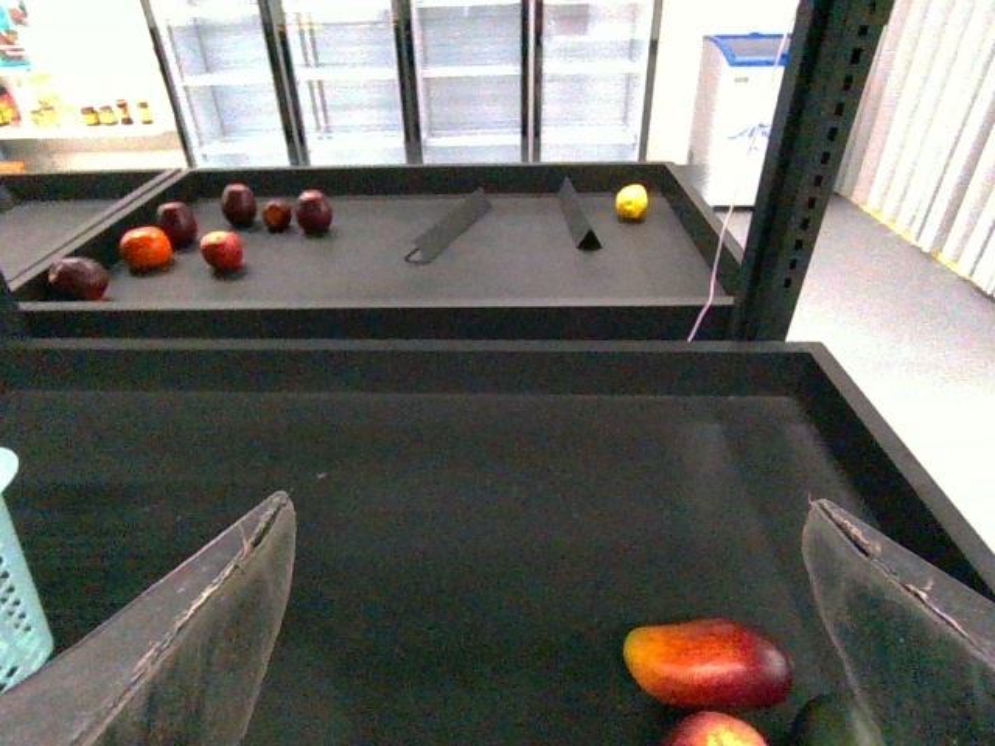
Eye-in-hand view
1. where's the oblong fruit located at <708, 661> from the tool tip, lateral vertical and depth
148 mm right, 342 mm down and 217 mm forward, relative to the hand.
